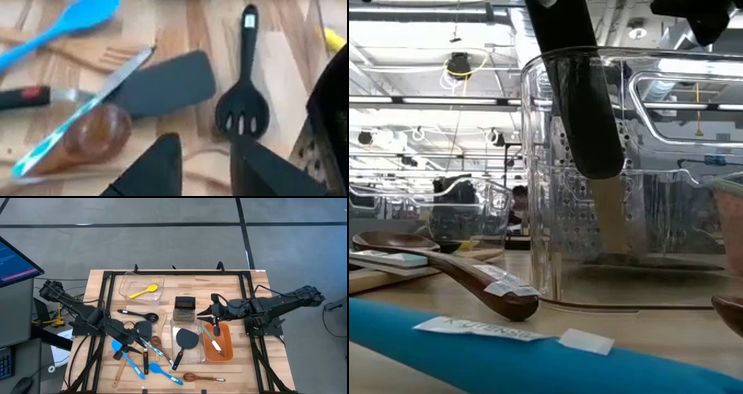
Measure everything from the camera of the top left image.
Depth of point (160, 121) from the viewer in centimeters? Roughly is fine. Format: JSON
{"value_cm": 47}

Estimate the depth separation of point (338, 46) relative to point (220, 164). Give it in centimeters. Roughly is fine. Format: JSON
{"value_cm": 13}

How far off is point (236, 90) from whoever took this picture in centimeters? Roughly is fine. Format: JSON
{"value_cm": 48}

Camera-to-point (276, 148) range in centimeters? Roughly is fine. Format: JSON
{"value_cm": 45}

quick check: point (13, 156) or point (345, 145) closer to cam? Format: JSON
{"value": "point (345, 145)"}

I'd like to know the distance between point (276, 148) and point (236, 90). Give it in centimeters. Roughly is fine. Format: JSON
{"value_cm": 8}

